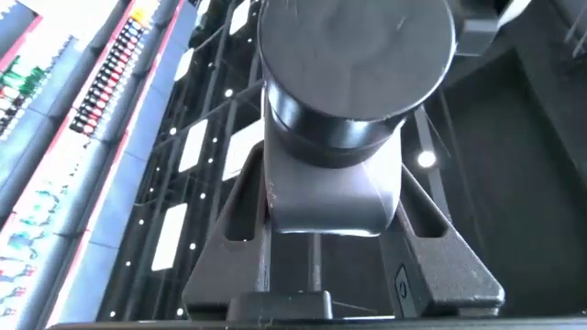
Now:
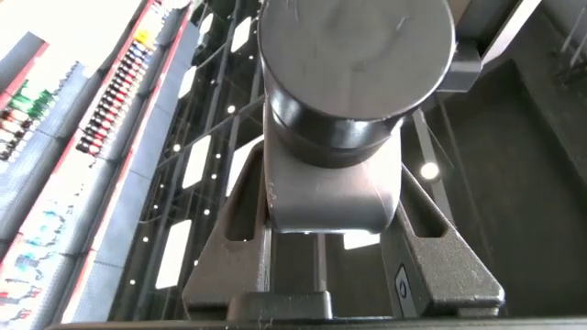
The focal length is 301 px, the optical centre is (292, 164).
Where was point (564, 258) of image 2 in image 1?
[555, 248]
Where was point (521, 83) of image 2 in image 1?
[522, 74]
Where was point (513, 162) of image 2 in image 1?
[510, 153]
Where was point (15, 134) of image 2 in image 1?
[6, 111]
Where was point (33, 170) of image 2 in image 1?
[26, 150]
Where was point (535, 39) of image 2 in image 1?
[538, 29]
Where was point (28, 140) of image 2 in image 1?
[20, 118]
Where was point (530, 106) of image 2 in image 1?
[530, 97]
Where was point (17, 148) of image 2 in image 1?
[9, 125]
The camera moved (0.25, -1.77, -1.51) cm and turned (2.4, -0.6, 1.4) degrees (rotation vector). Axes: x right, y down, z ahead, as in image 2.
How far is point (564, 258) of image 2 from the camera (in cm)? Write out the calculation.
Match in image 1: (555, 248)
Lens distortion: small
Corrected for the turn = (555, 248) rotated by (-2.4, 0.6, -1.4) degrees = (566, 256)
Shift in x = 566 - 564 = 2 px, too small to triangulate
Depth: about 228.9 cm
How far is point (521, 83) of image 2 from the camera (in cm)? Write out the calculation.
Match in image 1: (522, 74)
Lens distortion: small
Corrected for the turn = (522, 74) rotated by (-2.4, 0.6, -1.4) degrees = (522, 81)
Shift in y = 81 - 83 = -2 px, too small to triangulate
Depth: about 302.7 cm
